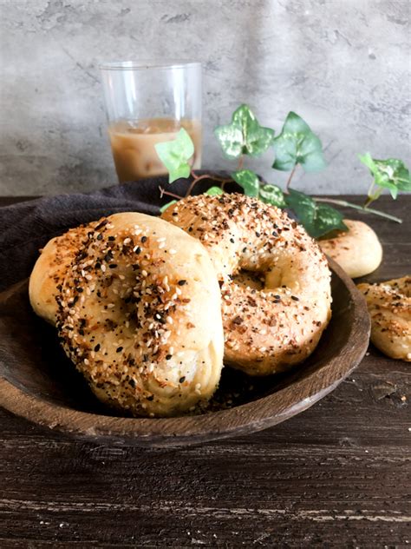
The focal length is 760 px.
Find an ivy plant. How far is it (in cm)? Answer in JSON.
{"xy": [284, 160], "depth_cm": 57.0}
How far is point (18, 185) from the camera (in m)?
0.711
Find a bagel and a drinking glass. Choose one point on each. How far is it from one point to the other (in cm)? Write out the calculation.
Bagel: at (141, 315), depth ~ 39.9 cm
Drinking glass: at (150, 113), depth ~ 62.6 cm
Offset in the image plane ~ 15.4 cm
Depth offset = 62.6 - 39.9 = 22.7 cm
Total distance = sqrt(offset in the image plane**2 + depth offset**2) = sqrt(15.4**2 + 22.7**2) = 27.4 cm
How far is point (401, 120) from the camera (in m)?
0.673
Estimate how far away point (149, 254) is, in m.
0.400
